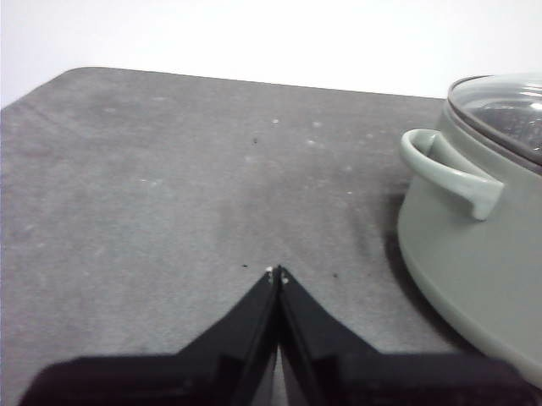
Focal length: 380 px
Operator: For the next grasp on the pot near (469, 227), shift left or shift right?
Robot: right
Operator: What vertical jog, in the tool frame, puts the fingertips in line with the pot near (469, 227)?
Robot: 0.021 m down
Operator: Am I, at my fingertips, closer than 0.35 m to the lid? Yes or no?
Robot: yes
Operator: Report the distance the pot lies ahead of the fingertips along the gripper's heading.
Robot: 0.092 m
